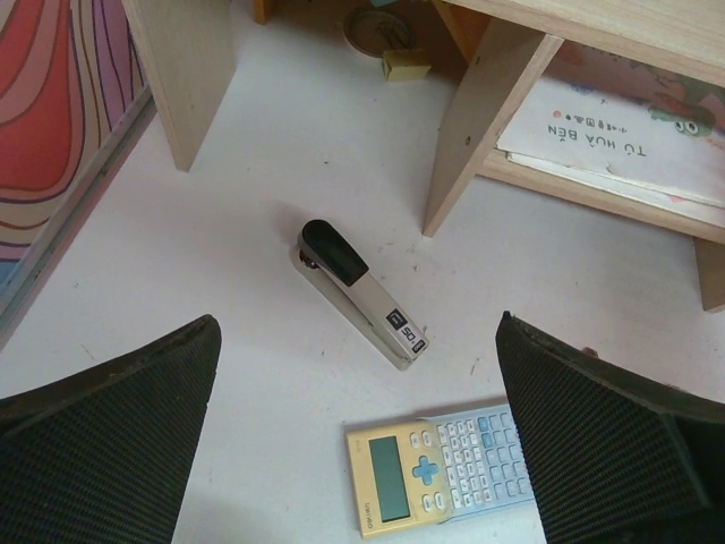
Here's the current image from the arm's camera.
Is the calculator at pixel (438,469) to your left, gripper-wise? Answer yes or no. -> No.
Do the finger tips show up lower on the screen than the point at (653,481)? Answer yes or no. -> No.
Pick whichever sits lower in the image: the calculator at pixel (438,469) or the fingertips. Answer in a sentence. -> The calculator at pixel (438,469) is lower in the image.
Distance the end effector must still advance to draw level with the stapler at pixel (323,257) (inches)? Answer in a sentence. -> Moving straight along its axis, the tool tip reaches the level of the stapler at pixel (323,257) after 6.4 inches.
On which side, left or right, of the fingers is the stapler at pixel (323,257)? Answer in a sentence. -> Aligning the TCP with the stapler at pixel (323,257) requires a shift to the left.
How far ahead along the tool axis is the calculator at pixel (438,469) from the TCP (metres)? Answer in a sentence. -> Along where the gripper points, the separation between its tips and the calculator at pixel (438,469) is 0.023 metres.
